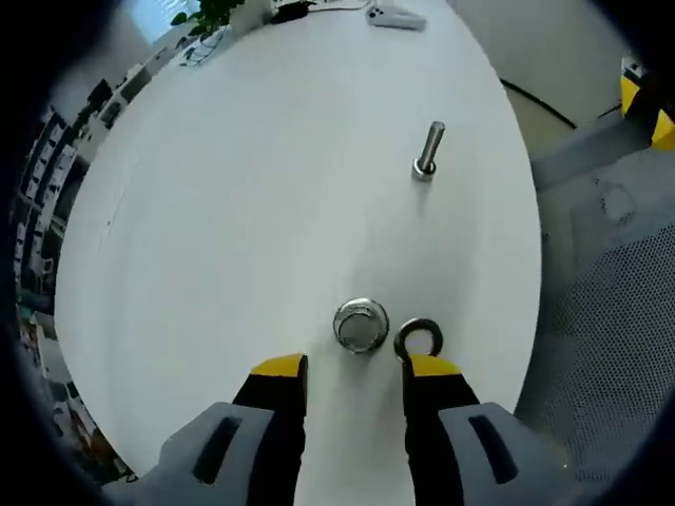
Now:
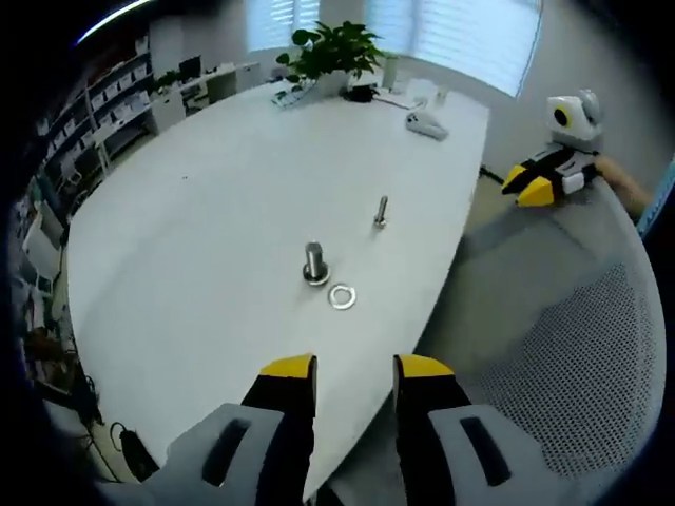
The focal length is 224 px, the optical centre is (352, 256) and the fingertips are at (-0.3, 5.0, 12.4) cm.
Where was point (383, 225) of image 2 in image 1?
[431, 174]
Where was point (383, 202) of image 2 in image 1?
[435, 134]
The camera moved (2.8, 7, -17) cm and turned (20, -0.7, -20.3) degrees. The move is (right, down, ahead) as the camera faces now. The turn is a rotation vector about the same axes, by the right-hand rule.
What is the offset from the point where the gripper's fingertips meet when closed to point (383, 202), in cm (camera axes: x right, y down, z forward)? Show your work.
Same point in image 1: (435, 134)
Lens distortion: too large to triangulate
Estimated depth ≈ 31.7 cm
Right of the camera ≈ 4.5 cm
Down from the camera ≈ -7.8 cm
Offset = (right, down, depth) - fingertips = (4.5, -7.8, 31.7) - (-0.3, 5.0, 12.4) = (4.8, -12.8, 19.3) cm
Is that point where the fingertips would close? no
